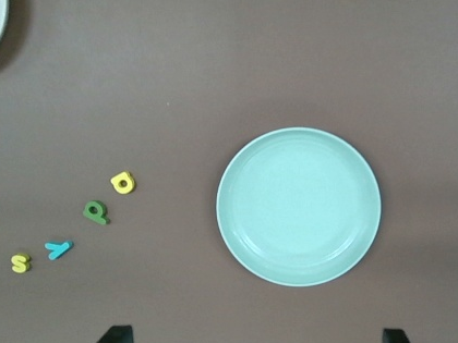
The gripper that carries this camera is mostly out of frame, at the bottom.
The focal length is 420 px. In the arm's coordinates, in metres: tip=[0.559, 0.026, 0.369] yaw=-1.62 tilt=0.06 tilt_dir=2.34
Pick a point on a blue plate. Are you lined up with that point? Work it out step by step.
Blue plate: pixel (298, 196)
Where the gripper would land: (290, 184)
Offset right in the image ~ 0.009 m
Offset up in the image ~ -0.016 m
Image right, in the arm's axes = (cos(yaw), sin(yaw)) = (cos(-1.62), sin(-1.62)) = (-0.049, -0.999)
Image up, in the arm's axes = (-sin(yaw), cos(yaw)) = (0.999, -0.049)
Move = offset right * image right + offset up * image up = 0.009 * (-0.049, -0.999) + (-0.016) * (0.999, -0.049) = (-0.016, -0.008) m
Target = tip + move = (0.559, 0.026) + (-0.016, -0.008) = (0.543, 0.018) m
Distance to move = sqrt((-0.016)**2 + (-0.008)**2) = 0.018 m
Lined up (within 0.02 m)? 0.018 < 0.02, so yes
